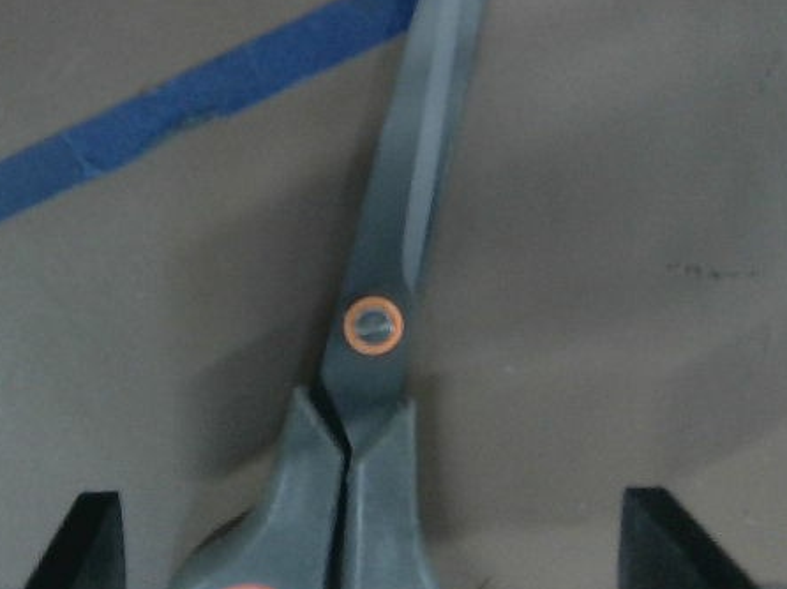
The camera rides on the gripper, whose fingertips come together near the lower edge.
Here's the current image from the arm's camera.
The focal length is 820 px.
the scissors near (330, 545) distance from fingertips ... 10 millimeters
